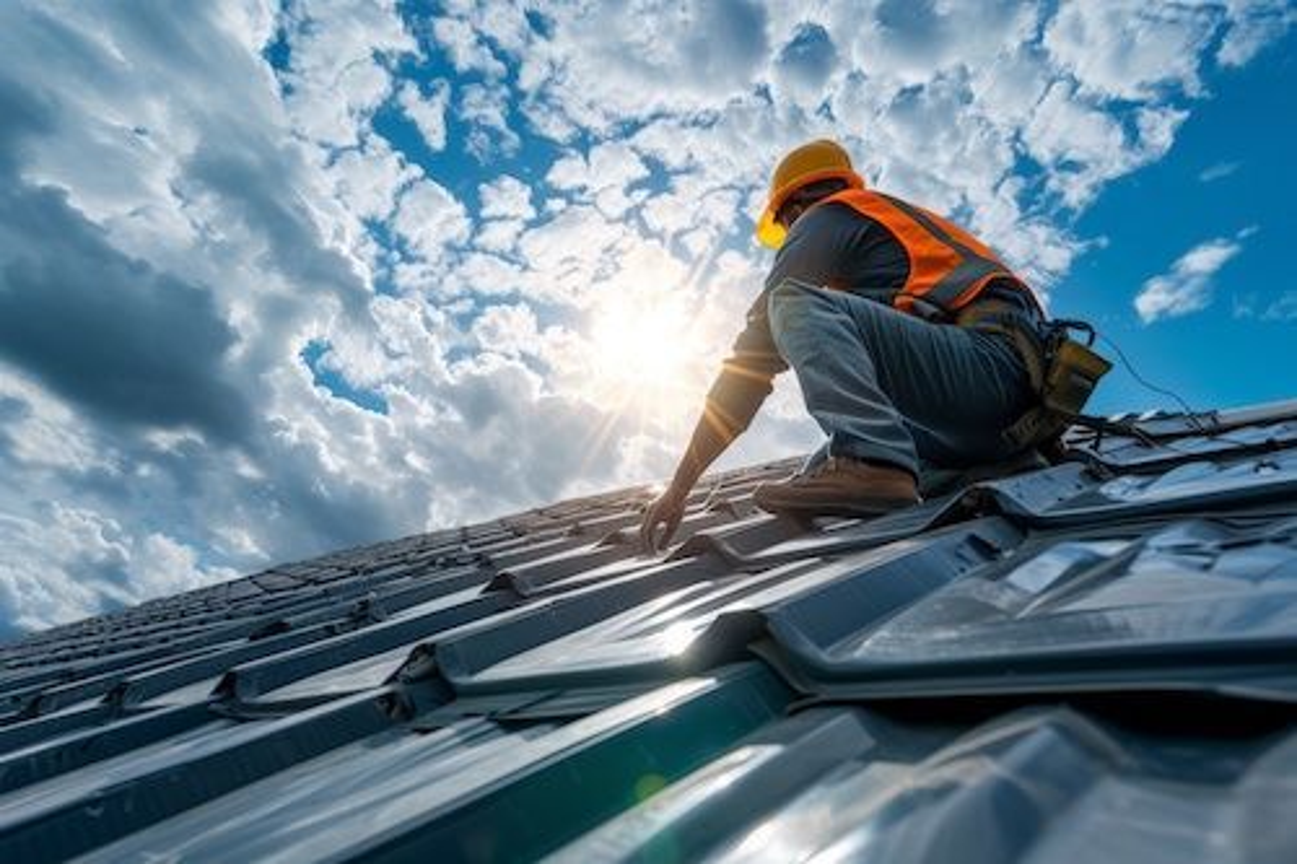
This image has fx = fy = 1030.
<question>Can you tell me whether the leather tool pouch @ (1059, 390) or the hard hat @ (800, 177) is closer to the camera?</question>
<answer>The leather tool pouch is nearer the lens.</answer>
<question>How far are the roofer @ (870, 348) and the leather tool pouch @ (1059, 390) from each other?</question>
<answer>0.35m or so.</answer>
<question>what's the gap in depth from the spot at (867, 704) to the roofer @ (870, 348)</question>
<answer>The roofer @ (870, 348) is 0.86m farther back.</answer>
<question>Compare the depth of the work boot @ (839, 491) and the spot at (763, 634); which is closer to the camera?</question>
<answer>The spot at (763, 634), it seems.</answer>
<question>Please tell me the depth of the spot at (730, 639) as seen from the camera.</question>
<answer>Estimated at 1.01m.</answer>
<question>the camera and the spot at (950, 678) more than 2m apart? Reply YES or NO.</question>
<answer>NO</answer>
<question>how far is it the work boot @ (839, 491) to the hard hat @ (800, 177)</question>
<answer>Approximately 1.01m.</answer>
